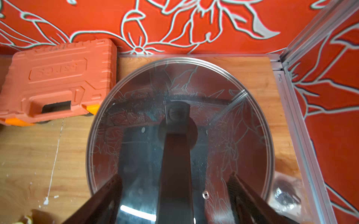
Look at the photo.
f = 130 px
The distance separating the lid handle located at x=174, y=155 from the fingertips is 0.04 m.
